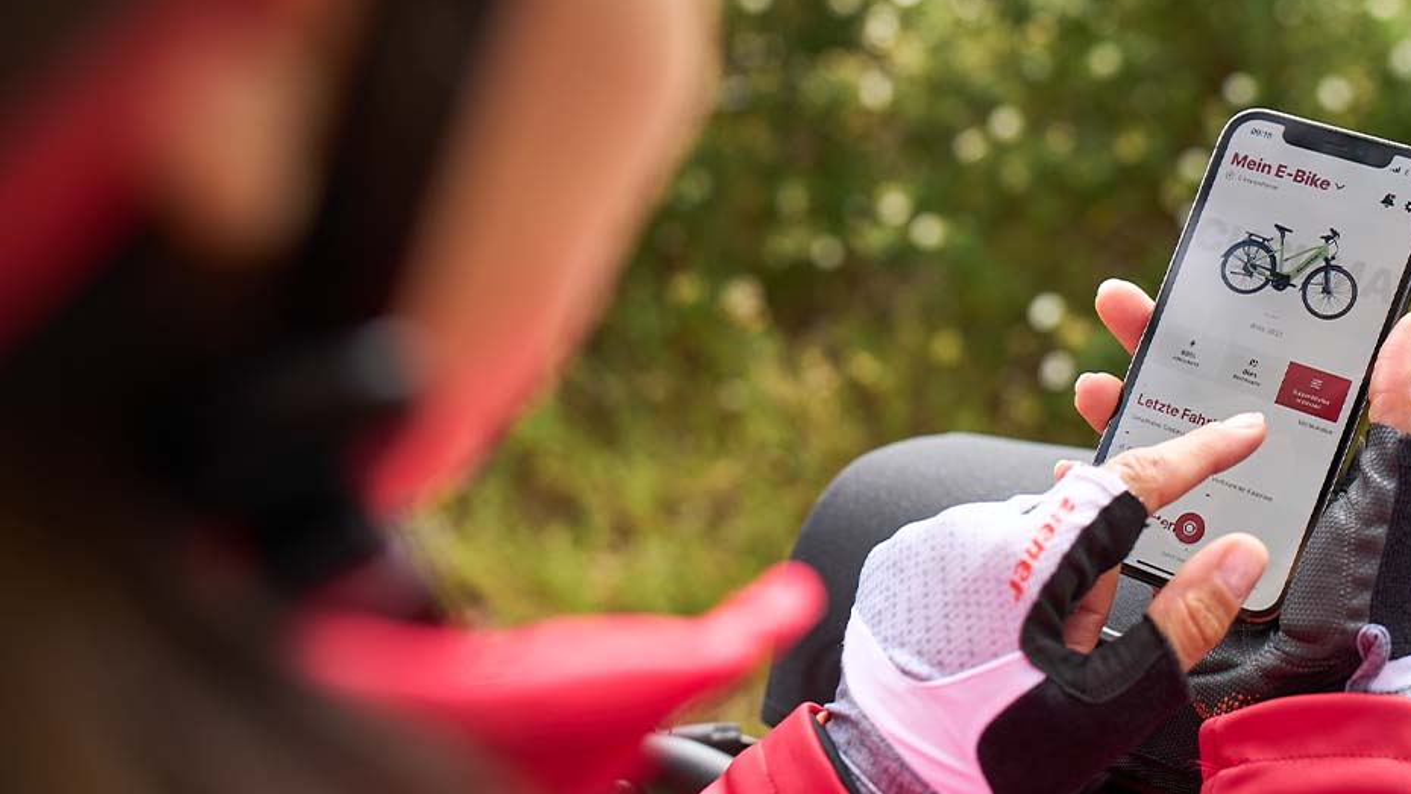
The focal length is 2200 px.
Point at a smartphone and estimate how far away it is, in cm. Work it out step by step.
Position in the image: (1276, 328)
Edges: (1159, 583), (1341, 132)
Size in pixels = sqrt((1341 - 1159)^2 + (583 - 132)^2) = 486 px
True size ≈ 13.2 cm
Distance = focal length * true size / size in pixels = 2200 * 13.2 / 486 = 59.8 cm
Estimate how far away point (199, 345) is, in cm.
33.8
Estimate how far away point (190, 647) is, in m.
0.341
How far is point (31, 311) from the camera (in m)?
0.329
